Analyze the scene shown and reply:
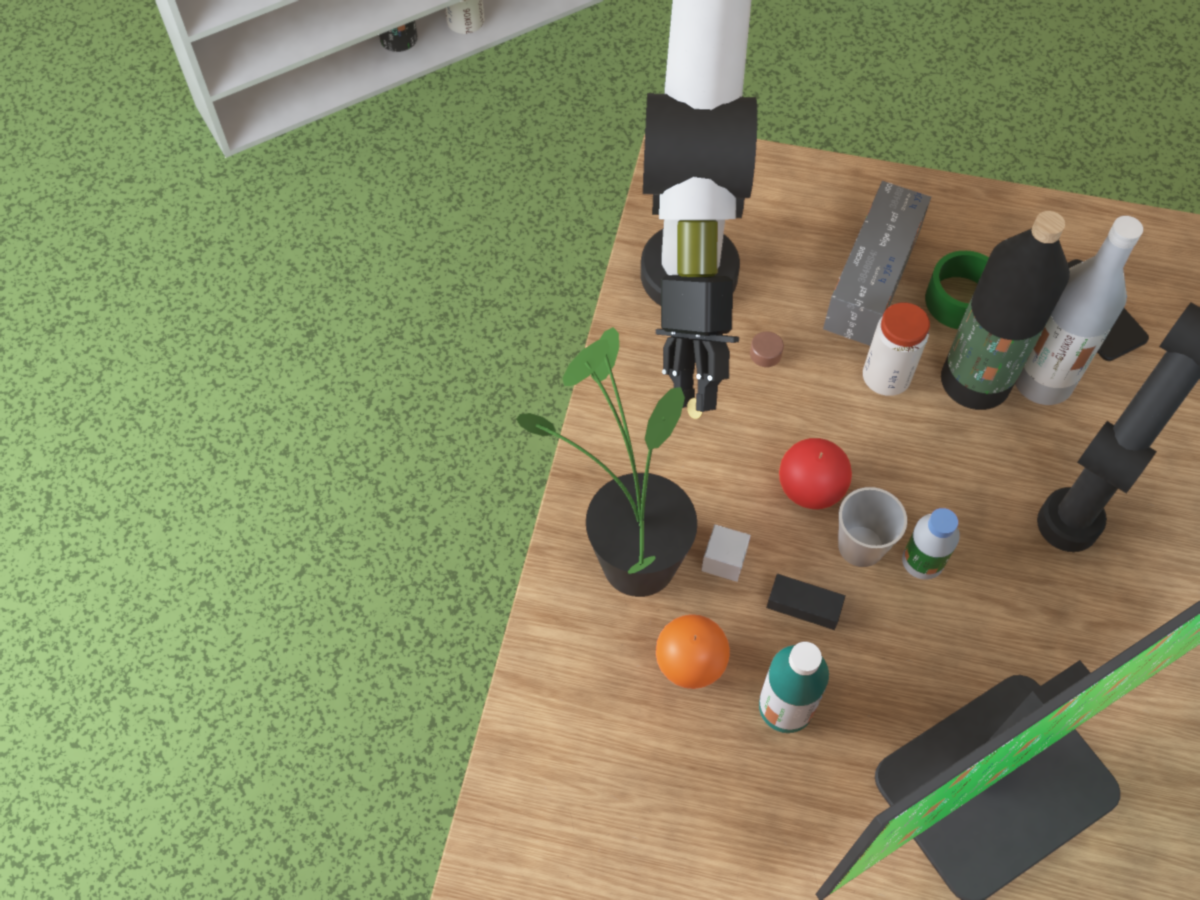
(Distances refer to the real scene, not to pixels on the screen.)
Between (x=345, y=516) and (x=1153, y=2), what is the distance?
2.11m

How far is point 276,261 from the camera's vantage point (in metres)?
2.57

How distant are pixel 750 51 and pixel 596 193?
519 mm

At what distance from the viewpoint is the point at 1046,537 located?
59.77 inches

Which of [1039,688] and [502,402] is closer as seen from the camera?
[1039,688]

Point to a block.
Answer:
(725,552)

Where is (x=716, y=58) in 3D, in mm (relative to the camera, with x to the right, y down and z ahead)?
(110, -371, 1236)

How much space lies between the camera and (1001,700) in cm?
142.3

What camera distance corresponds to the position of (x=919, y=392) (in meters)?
1.62

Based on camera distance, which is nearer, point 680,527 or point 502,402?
point 680,527

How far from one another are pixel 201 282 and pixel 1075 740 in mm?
1841

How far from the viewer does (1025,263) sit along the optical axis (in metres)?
1.39

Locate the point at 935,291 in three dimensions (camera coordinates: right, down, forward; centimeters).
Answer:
(42.4, -20.0, 164.8)

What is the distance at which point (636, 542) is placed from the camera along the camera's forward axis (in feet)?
4.61

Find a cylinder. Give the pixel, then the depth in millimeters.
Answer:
[766, 349], 1628 millimeters

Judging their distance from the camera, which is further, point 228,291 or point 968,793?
point 228,291

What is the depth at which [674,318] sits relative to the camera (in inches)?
51.55

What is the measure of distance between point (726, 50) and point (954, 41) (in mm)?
1820

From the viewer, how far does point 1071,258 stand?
1.72 m
